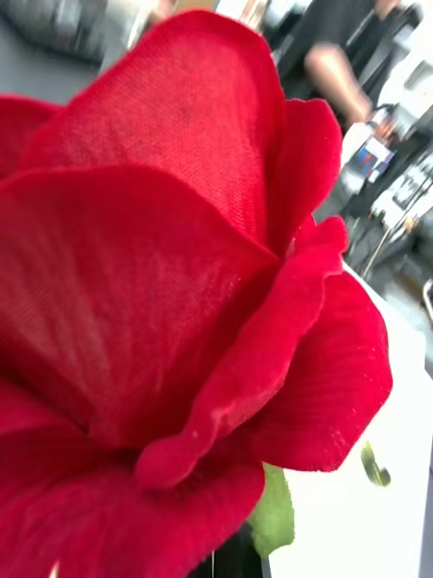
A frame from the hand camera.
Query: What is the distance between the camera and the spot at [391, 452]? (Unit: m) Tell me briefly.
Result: 0.689 m.
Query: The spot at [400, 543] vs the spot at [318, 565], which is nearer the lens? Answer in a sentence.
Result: That's the spot at [318, 565].
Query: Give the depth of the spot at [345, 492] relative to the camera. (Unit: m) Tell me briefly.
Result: Roughly 0.558 m from the viewpoint.
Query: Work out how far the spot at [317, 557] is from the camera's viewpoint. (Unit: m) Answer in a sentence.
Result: It's roughly 0.458 m from the lens.
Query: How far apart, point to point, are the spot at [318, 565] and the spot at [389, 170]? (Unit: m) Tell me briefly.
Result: Roughly 1.039 m.
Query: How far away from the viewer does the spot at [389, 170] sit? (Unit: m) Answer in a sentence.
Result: The camera is 1.080 m from the spot at [389, 170].
